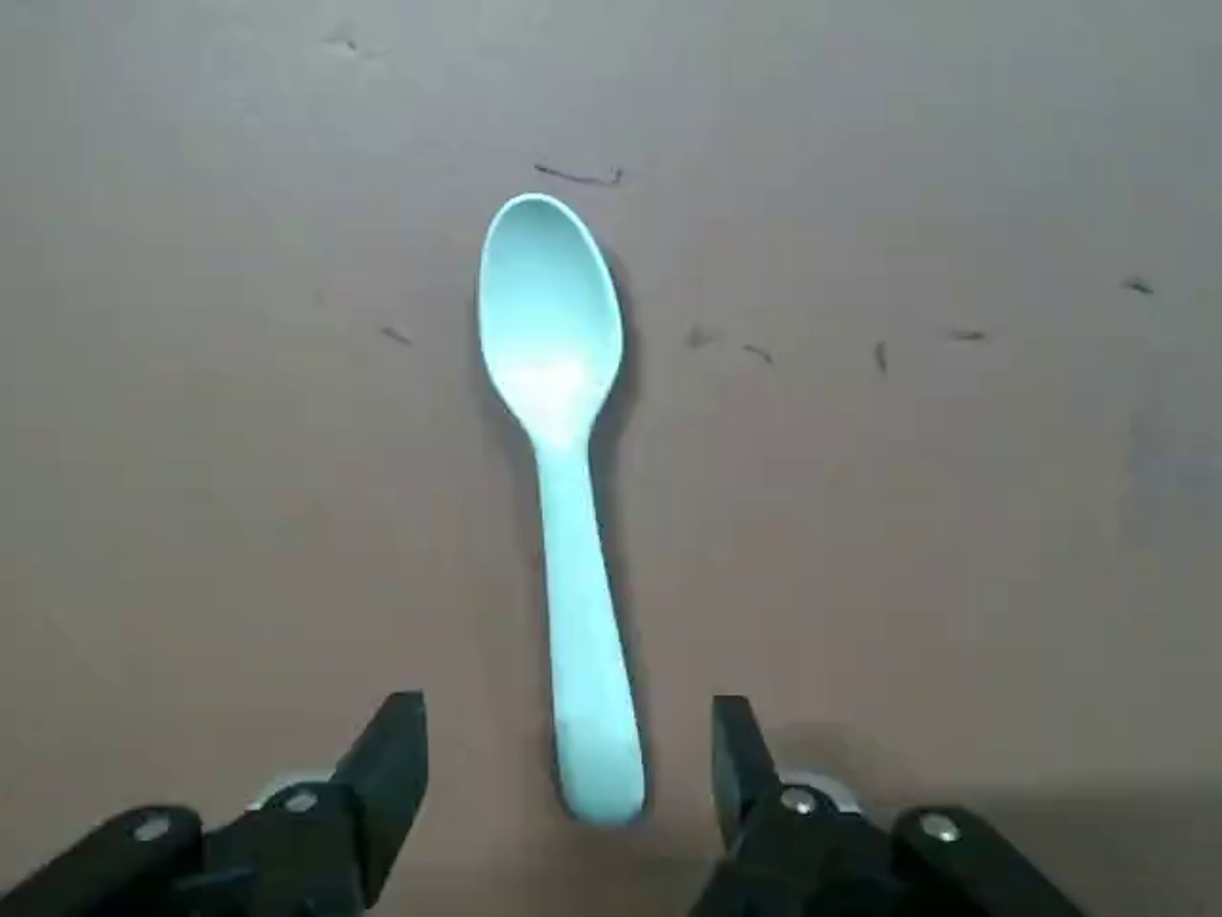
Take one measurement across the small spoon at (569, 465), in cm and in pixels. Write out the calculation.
True size ≈ 15.3 cm
Endpoints: (531, 193), (621, 823)
Size in the image = √((621 - 531)² + (823 - 193)²) = 636 px
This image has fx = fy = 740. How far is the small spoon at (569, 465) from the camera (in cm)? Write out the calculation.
Depth = focal length × true size / size in the image = 740 × 15.3 / 636 = 17.8 cm
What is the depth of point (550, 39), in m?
0.163
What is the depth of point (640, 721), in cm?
18.7
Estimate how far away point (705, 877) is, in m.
0.191
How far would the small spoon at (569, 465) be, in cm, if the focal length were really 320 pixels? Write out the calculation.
Depth = focal length × true size / size in the image = 320 × 15.3 / 636 = 7.7 cm
